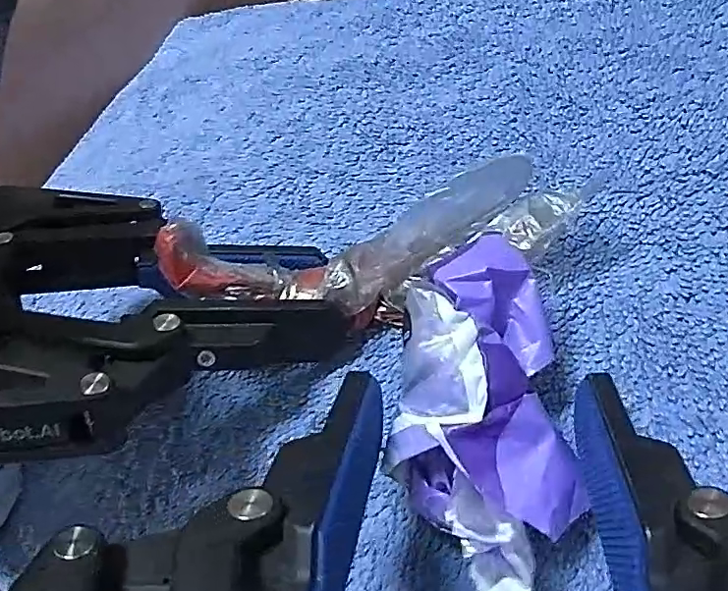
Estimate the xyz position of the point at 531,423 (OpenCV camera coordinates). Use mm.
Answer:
(30, 24, 106)

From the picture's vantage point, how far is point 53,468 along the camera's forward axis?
21.7 cm

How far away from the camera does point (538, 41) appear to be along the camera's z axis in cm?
21.3

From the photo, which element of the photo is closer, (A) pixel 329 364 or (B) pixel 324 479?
(B) pixel 324 479

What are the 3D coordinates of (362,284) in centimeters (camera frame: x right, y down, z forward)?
(-0.1, -0.3, 16.3)

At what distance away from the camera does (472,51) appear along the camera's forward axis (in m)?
0.230

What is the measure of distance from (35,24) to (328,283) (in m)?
0.409

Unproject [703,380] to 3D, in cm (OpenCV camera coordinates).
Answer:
(7.4, 2.0, 11.8)

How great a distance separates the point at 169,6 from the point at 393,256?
0.391 meters

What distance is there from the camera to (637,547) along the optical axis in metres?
0.069

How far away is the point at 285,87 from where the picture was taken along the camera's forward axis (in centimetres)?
28.9

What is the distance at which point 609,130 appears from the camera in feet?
0.561

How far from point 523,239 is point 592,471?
0.237 ft

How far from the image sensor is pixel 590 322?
0.462 ft

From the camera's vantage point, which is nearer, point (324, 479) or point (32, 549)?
point (324, 479)

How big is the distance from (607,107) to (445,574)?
14.7 centimetres

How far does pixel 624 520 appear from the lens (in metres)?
0.077

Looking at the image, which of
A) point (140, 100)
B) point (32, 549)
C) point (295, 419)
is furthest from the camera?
point (140, 100)

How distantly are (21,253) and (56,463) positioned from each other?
0.317 ft

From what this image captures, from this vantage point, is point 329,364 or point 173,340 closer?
point 173,340

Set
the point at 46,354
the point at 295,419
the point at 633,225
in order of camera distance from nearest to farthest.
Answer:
the point at 46,354 < the point at 633,225 < the point at 295,419

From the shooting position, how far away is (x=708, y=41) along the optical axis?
0.555 feet

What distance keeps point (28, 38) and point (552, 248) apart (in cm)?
45.6
